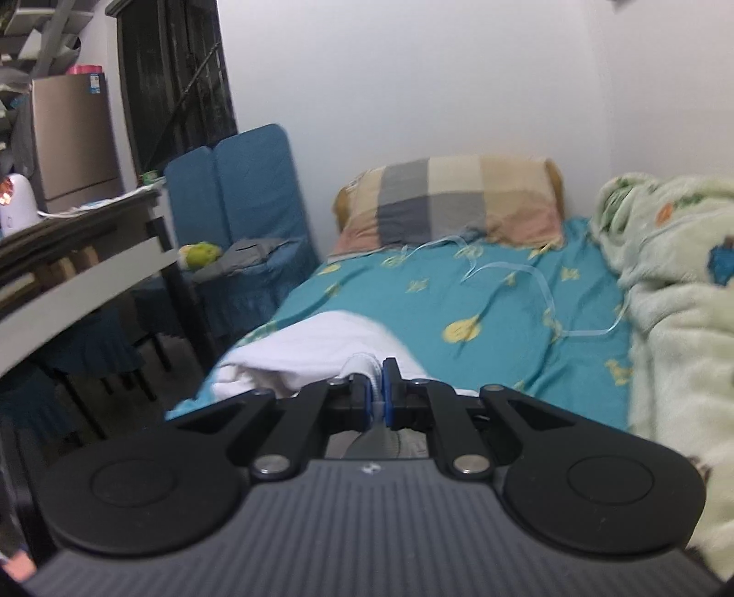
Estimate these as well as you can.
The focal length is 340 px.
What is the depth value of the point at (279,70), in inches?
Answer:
about 48.7 in
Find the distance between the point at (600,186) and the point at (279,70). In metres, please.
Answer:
about 1.428 m
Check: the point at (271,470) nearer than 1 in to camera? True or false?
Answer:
false
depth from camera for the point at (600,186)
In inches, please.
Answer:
about 43.1 in
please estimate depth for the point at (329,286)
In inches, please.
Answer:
about 33.5 in
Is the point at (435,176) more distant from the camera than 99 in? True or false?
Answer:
false
